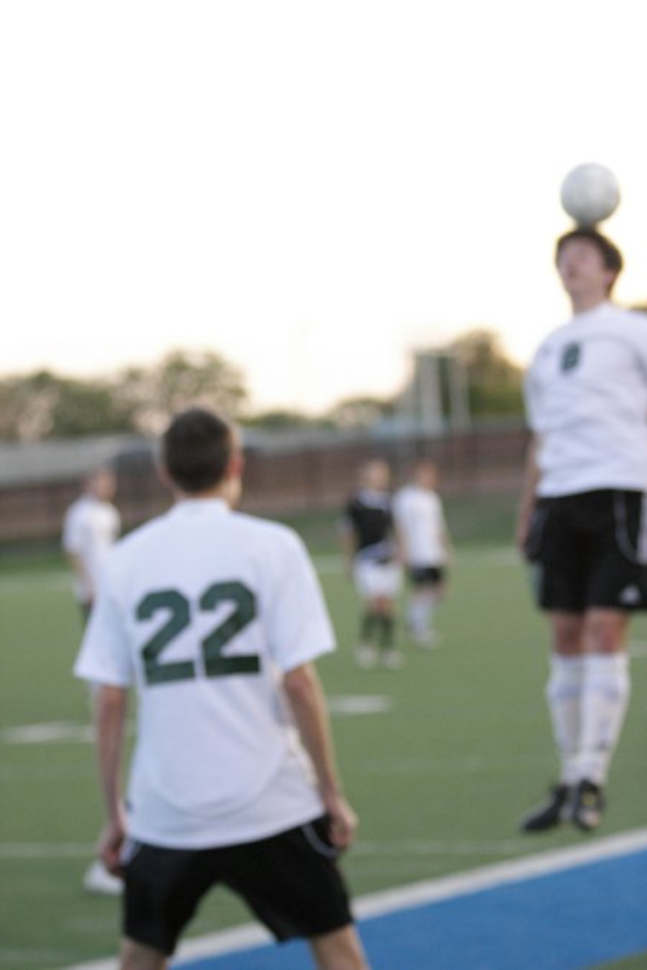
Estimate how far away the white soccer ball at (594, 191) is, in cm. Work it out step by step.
Opposite edges: (590, 162), (590, 228)
Real size ≈ 20.2 cm
Size in pixels = 228 - 162 = 66 px
Focal length ≈ 4060 px
Depth = focal length · real size / size in pixels = 4060 · 20.2 / 66 = 1242.6 cm
